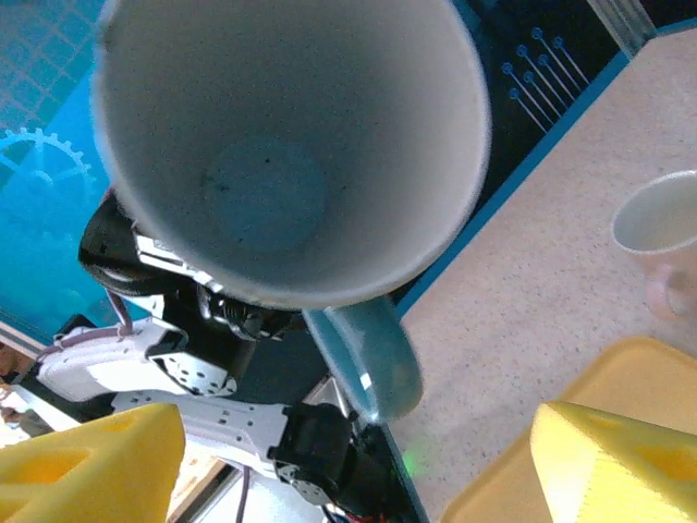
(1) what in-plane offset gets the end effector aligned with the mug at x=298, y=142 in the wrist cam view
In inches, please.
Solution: 0.8 inches to the left, then 1.7 inches up
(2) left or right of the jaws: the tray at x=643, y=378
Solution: right
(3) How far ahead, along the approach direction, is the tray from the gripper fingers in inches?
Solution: about 8.2 inches
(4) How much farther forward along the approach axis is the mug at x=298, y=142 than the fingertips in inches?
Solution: about 3.7 inches
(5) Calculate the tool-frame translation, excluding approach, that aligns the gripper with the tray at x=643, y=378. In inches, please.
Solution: 9.5 inches to the right, then 6.6 inches down
